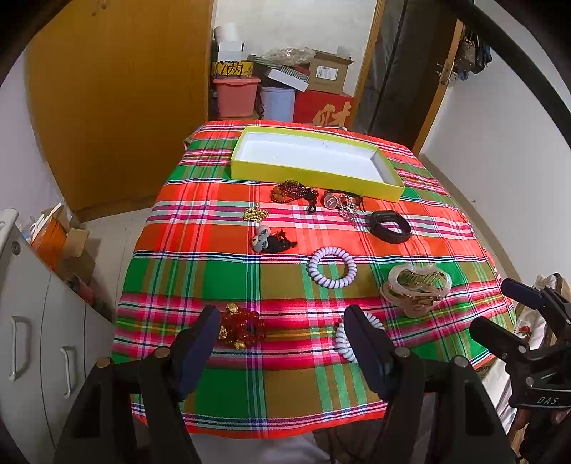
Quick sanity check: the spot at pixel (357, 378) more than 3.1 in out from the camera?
yes

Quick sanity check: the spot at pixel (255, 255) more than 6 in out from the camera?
yes

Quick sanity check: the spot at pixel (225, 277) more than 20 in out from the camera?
no

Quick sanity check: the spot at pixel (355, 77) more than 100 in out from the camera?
no

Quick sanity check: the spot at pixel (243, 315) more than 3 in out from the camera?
yes

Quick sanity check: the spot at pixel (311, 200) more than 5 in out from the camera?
yes

